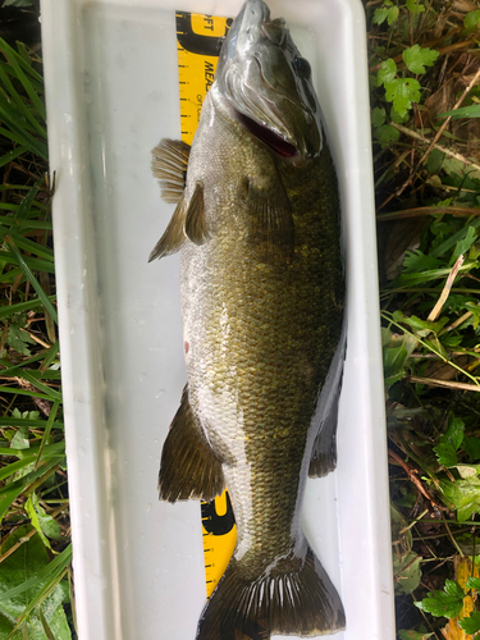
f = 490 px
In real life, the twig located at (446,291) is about 3 inches long.
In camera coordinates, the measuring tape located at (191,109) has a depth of 16 inches.
